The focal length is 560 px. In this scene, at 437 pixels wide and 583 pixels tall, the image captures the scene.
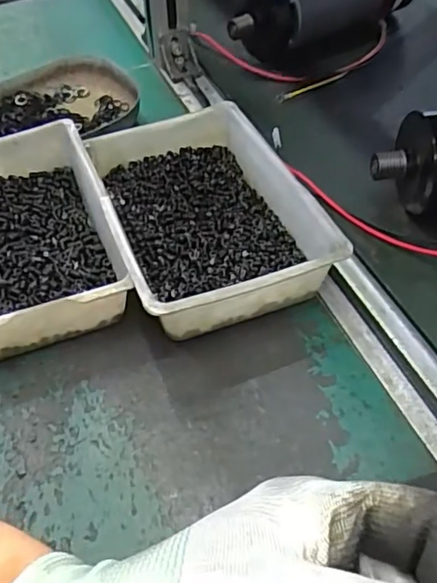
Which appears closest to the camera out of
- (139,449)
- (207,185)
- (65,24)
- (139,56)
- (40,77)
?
(139,449)

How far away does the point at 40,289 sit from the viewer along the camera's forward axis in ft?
1.285

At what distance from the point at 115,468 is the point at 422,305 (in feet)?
0.778

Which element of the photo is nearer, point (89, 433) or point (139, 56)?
point (89, 433)

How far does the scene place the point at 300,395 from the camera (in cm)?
35.7

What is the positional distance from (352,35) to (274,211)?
317 mm

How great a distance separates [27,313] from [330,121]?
0.376 metres

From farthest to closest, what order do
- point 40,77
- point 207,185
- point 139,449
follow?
1. point 40,77
2. point 207,185
3. point 139,449

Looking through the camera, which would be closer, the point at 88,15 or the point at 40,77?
the point at 40,77

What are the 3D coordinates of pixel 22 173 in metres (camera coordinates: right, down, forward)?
(-0.170, -0.102, 0.478)

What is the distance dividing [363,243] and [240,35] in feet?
0.986

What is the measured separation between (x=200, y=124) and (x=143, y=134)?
49 mm

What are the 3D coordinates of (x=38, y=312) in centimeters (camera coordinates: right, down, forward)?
(-11.3, 1.3, 35.0)

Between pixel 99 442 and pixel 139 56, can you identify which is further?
pixel 139 56

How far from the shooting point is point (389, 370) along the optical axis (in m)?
0.367

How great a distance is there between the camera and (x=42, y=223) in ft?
1.473

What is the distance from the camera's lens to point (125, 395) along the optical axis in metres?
0.360

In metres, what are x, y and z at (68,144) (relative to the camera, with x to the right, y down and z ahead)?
(-0.130, -0.127, 0.480)

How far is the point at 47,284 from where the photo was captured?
0.395 m

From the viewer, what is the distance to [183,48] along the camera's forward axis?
603mm

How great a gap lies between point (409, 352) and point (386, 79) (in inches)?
13.76

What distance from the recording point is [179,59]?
609mm

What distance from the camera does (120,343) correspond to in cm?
38.7
